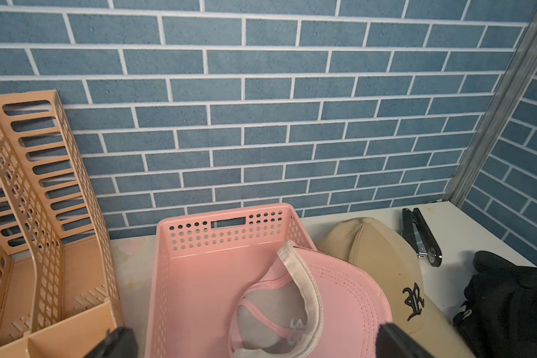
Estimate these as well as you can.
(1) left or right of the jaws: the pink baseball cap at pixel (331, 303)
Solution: Right
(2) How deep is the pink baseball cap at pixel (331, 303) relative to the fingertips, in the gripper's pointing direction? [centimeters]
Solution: Approx. 15.6 cm
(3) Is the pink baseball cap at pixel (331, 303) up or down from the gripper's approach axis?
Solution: Down
